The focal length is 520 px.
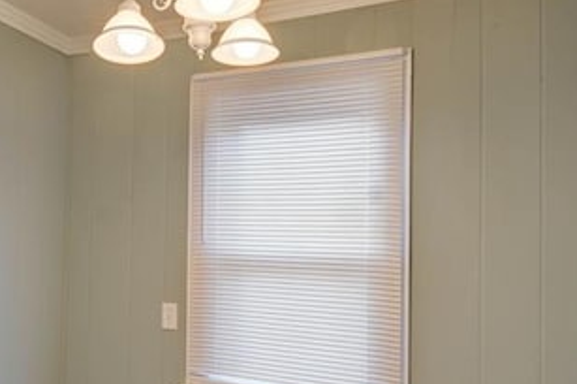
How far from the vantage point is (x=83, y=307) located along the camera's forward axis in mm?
2714

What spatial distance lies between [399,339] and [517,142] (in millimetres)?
917

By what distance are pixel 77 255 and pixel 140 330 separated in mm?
566

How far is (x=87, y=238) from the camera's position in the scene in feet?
9.01

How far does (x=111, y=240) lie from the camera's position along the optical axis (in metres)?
2.71

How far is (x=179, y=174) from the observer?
2651mm

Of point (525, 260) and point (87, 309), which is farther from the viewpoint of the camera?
point (87, 309)

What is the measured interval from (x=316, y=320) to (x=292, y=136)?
2.78 ft

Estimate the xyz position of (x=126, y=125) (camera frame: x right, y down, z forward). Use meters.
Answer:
(-0.89, -0.36, 2.75)

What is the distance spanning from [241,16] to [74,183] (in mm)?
1843

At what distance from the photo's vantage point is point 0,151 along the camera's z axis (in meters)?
2.35

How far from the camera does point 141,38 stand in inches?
55.9

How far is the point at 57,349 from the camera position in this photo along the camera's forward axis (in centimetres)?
267

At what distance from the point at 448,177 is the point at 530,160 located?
0.96 ft

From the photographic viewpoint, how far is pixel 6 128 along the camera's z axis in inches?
94.1

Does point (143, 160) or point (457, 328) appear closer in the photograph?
point (457, 328)

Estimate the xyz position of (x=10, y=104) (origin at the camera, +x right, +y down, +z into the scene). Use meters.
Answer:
(-1.39, -0.44, 2.43)

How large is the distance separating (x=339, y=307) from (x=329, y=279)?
0.13 meters

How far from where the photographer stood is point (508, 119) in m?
2.35

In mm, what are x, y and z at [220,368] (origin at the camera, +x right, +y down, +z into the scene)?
(-336, 860, 2473)
